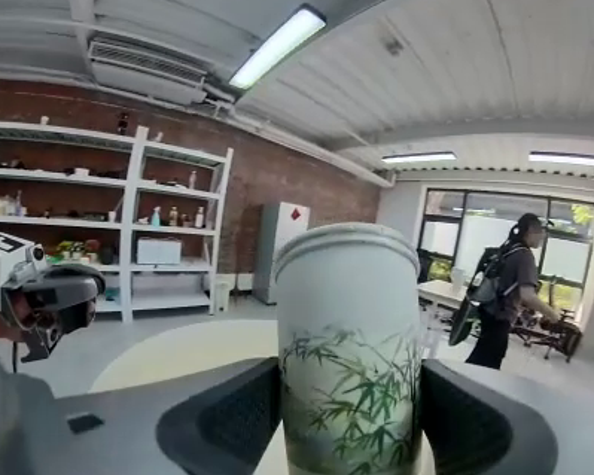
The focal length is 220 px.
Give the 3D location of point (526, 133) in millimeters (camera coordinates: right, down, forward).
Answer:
(2617, -1335, 1714)

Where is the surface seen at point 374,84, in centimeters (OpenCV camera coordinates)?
(82.8, -182.6, 228.3)

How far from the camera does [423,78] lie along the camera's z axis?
190.4 centimetres

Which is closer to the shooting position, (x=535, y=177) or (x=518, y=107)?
(x=518, y=107)

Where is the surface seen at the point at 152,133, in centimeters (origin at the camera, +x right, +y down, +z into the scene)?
(-208.4, -147.4, 293.2)

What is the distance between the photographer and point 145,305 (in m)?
2.604

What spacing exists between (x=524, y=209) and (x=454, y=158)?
227.8 centimetres

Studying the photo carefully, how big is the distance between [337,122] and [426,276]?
3.707m

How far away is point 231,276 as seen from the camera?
12.814 ft

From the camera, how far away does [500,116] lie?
1.916 metres

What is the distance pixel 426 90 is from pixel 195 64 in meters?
2.680

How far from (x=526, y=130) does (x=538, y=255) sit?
9.396 ft

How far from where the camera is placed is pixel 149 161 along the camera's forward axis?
292.1 centimetres

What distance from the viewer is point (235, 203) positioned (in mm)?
3795

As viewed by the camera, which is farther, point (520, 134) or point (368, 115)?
point (368, 115)

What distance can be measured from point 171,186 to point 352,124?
2821mm

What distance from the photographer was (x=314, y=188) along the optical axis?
4674 millimetres

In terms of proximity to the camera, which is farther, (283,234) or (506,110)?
(283,234)

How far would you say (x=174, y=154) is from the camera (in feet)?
8.898

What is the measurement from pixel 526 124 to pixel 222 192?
3906 mm

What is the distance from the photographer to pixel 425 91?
210.7 centimetres
